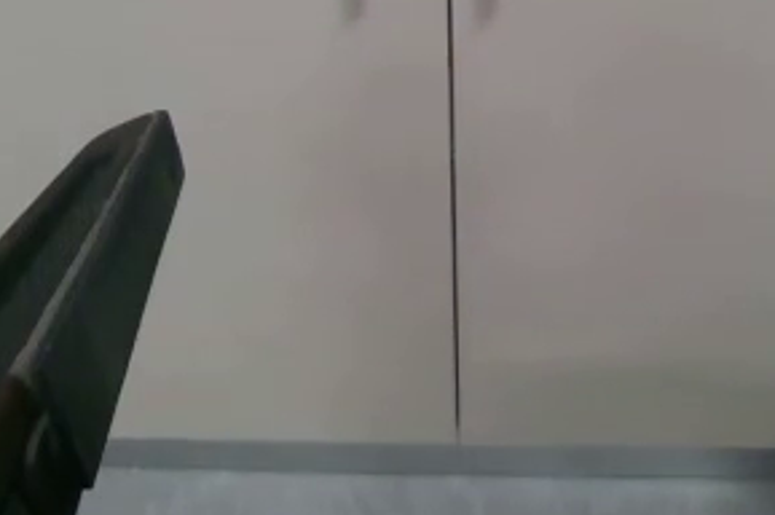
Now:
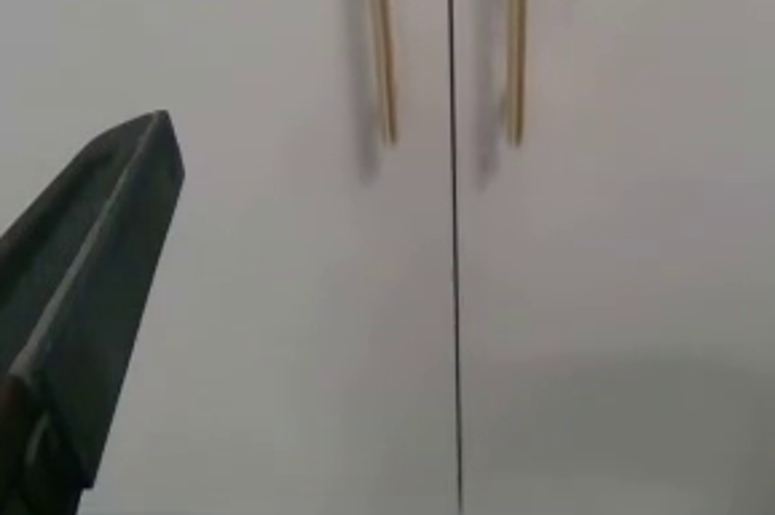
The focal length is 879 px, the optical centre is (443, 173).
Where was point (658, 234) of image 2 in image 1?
[677, 90]
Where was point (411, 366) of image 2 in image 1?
[404, 253]
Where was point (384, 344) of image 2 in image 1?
[375, 227]
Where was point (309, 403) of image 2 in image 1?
[293, 299]
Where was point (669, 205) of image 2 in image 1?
[690, 53]
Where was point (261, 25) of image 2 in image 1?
out of view
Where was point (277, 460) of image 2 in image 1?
[259, 367]
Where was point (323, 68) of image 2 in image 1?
out of view
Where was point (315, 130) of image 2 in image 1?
out of view
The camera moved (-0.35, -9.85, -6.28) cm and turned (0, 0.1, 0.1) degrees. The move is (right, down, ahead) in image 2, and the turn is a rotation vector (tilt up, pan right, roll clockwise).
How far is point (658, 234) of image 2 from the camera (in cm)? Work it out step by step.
Match in image 1: (677, 90)
Lens distortion: small
Without the rotation = (677, 90) rotated by (0, -0.1, -0.1) degrees = (675, 90)
Shift in y = 90 - 234 = -144 px
Pixels from centre = 90 - 173 = -83 px
Depth = (focal length × move down - pixels from centre × move ahead) / shift = (879 × (-9.85) - (-83) × (-6.28)) / (-144) = (-8658.15 - 521.24) / (-144) = -9179.39 / (-144) = 63.7 cm
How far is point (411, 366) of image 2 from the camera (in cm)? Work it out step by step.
Match in image 1: (404, 253)
Lens distortion: small
Without the rotation = (404, 253) rotated by (0, -0.1, -0.1) degrees = (403, 253)
Shift in y = 253 - 366 = -113 px
Pixels from centre = 253 - 173 = 80 px
Depth = (focal length × move down - pixels from centre × move ahead) / shift = (879 × (-9.85) - 80 × (-6.28)) / (-113) = (-8658.15 - (-502.4)) / (-113) = -8155.75 / (-113) = 72.2 cm
